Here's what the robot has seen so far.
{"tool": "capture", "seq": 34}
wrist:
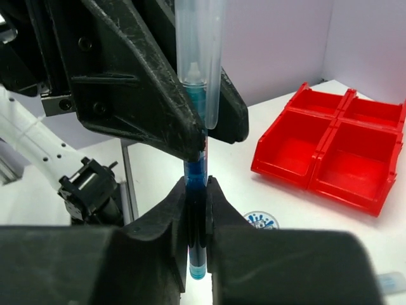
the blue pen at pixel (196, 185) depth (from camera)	10 centimeters
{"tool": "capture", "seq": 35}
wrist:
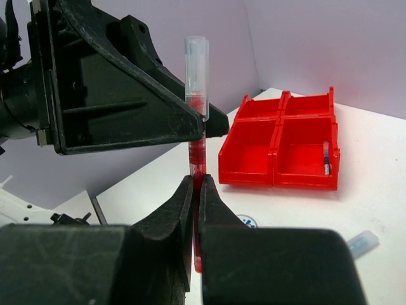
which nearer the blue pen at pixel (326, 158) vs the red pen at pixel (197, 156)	the red pen
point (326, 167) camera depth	53 centimeters
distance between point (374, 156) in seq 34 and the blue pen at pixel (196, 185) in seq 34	55 centimeters
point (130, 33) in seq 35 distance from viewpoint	18 centimeters
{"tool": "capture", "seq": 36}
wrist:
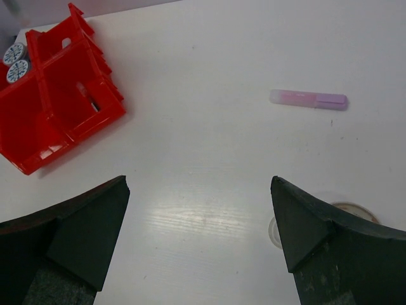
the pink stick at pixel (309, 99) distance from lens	40 centimeters
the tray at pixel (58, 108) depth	48 centimeters
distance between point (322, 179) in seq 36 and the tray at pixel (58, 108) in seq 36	49 centimeters
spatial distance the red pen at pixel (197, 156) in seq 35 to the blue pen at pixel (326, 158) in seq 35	49 centimeters
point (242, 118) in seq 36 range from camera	43 centimeters
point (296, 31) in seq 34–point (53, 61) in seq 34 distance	77 centimeters
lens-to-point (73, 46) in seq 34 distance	11 centimeters
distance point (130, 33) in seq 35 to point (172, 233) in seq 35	16 centimeters
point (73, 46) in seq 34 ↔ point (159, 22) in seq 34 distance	4 centimeters
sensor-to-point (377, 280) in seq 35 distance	35 centimeters
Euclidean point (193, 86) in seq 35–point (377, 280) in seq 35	40 centimeters
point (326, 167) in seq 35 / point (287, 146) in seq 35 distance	11 centimeters
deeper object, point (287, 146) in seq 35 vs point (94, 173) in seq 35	point (94, 173) in seq 35
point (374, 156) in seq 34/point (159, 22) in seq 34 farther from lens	point (374, 156) in seq 34
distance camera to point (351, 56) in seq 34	72 centimeters
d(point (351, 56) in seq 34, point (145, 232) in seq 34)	84 centimeters
